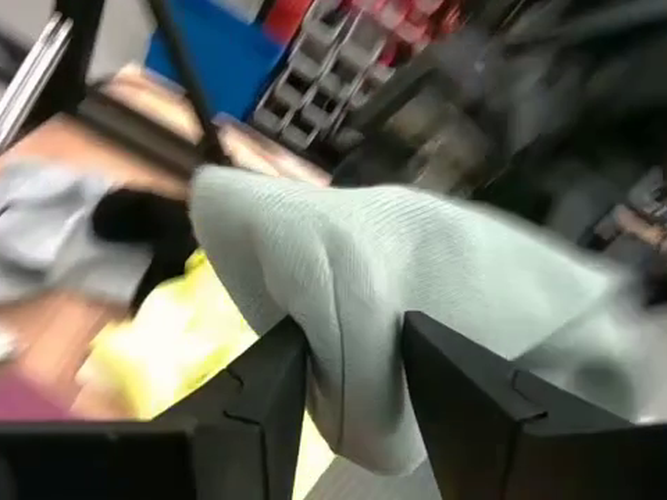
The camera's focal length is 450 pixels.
**closest to cam between the surface at [136, 178] and the surface at [395, 343]? Answer in a sentence.**
In the depth comparison of the surface at [136, 178] and the surface at [395, 343], the closer one is the surface at [395, 343].

**Camera distance of the surface at [314, 365]? Answer in a sentence.**
Relative to the camera, the surface at [314, 365] sits at a depth of 3.7 in.

**Which is the far one, the surface at [313, 84] or the surface at [149, 221]? Answer in a sentence.**
Of the surface at [313, 84] and the surface at [149, 221], the more distant from the viewpoint is the surface at [313, 84].

**How far into the scene is the surface at [146, 115], counting from the camera? Answer in a sentence.**
Relative to the camera, the surface at [146, 115] sits at a depth of 22.1 in.

**The surface at [149, 221] and the surface at [221, 82]: distance? Answer in a sentence.**
As the crow flies, the surface at [149, 221] to the surface at [221, 82] is 74.1 in.

**Guess how far the surface at [221, 82] is from the lens. Answer in a sentence.**
Relative to the camera, the surface at [221, 82] sits at a depth of 81.6 in.

